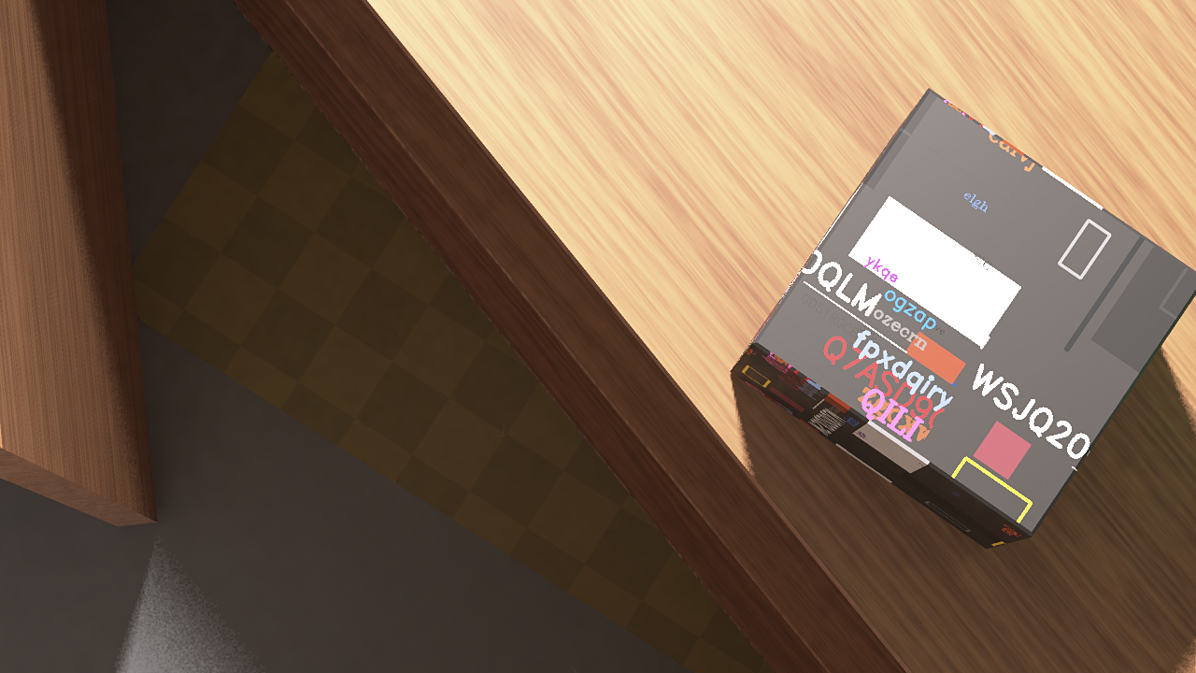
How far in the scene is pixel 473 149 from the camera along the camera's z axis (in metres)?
1.06

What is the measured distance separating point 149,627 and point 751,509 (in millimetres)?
290

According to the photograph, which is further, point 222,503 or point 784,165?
point 222,503

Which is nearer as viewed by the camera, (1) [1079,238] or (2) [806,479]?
(1) [1079,238]

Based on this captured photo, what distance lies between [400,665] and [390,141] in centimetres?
18.6

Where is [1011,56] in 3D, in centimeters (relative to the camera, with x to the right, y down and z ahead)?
(10.2, -6.9, 86.9)

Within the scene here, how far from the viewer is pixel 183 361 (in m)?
1.26

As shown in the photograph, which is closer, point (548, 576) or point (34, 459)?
point (34, 459)

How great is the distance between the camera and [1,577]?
1253 millimetres

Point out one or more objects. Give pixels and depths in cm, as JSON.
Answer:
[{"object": "box", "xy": [968, 325], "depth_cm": 78.7}]

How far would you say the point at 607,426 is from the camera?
1.25 meters

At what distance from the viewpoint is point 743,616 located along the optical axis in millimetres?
1250

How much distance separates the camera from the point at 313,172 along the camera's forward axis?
127.0cm

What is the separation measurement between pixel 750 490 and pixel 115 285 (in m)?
0.26

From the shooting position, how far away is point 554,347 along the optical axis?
1.26 m

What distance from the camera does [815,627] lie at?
105.2cm

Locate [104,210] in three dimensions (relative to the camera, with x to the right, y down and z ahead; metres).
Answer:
(-0.165, -0.042, 1.179)

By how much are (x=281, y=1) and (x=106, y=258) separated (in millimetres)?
142
